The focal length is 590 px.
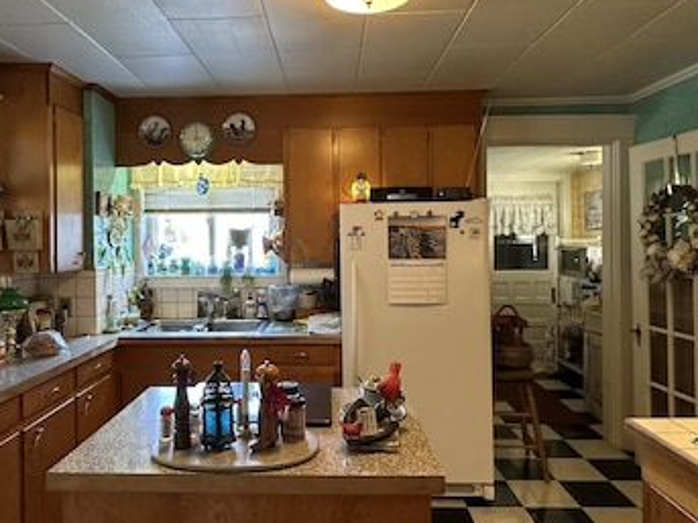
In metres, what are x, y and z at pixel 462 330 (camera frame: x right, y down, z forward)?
(0.60, 0.37, 3.26)

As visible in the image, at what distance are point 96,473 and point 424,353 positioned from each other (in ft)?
6.85

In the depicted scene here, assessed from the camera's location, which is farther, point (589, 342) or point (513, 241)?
point (513, 241)

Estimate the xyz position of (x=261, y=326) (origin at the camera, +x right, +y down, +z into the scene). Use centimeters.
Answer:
(-59, 42, 389)

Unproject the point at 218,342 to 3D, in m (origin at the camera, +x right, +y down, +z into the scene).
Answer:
(-0.79, 0.48, 3.52)

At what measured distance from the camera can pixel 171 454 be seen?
1.53 meters

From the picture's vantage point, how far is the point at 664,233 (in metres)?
3.56

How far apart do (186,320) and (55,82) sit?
1.84 meters

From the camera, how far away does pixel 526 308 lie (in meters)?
7.03

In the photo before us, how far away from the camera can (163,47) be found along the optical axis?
285cm

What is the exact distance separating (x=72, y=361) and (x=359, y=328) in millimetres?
1470

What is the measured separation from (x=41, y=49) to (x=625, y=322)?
12.8ft

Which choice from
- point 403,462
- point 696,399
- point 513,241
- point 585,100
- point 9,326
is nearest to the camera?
point 403,462

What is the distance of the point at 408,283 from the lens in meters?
3.24

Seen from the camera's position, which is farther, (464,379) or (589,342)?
(589,342)

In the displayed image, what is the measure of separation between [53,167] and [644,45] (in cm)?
314

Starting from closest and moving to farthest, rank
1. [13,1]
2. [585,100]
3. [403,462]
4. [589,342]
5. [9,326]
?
[403,462], [13,1], [9,326], [585,100], [589,342]

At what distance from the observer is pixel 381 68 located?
335 cm

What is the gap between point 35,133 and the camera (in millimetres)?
3034

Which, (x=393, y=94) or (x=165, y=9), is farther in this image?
(x=393, y=94)

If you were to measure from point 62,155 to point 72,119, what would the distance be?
283 mm

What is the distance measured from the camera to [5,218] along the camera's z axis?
3.00 meters

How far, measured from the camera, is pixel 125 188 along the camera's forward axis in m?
4.08
